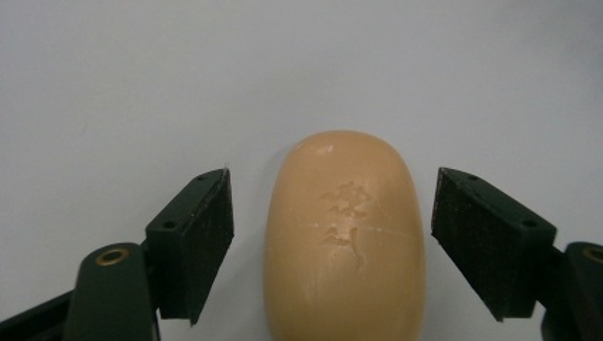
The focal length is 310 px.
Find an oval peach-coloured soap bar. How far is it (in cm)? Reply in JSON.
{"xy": [344, 256], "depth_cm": 10.1}
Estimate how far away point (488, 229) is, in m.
0.074
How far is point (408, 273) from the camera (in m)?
0.101
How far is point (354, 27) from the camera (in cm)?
19.4
